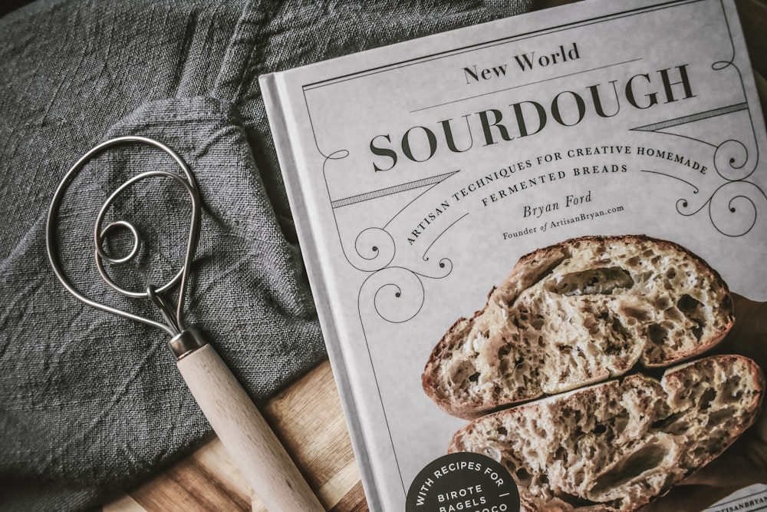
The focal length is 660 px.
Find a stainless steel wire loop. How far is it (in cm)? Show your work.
Pixel: (103, 232)
Endpoints: (105, 143), (153, 325)
Size in the image = sqrt((153 - 105)^2 + (325 - 143)^2) = 188 px
Actual size: about 8.5 cm
Depth = focal length * actual size / size in the image = 660 * 8.5 / 188 = 29.8 cm
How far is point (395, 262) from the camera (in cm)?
28.3
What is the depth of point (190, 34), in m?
0.314
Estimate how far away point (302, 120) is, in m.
0.283
